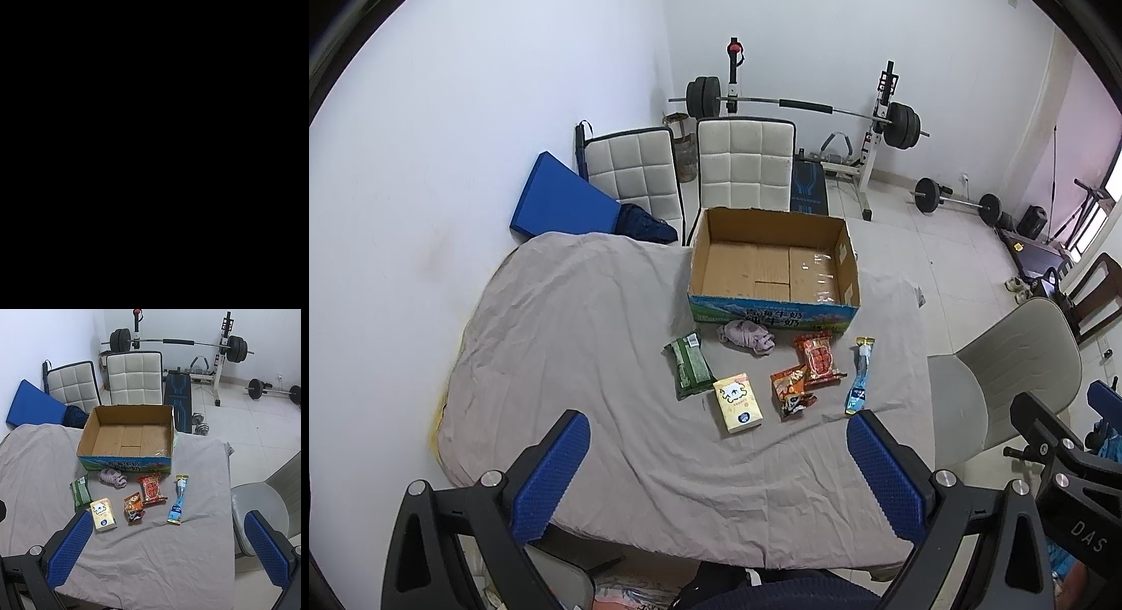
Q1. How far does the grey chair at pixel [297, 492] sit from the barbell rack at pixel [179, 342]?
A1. approx. 1.69 metres

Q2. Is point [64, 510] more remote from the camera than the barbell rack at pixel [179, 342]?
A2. no

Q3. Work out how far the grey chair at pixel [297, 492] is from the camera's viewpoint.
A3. approx. 0.70 metres

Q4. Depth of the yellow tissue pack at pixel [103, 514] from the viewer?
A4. approx. 0.54 metres

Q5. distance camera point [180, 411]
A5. approx. 1.64 metres

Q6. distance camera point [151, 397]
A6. approx. 1.27 metres

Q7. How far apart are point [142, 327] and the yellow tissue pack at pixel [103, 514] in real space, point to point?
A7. approx. 2.01 metres

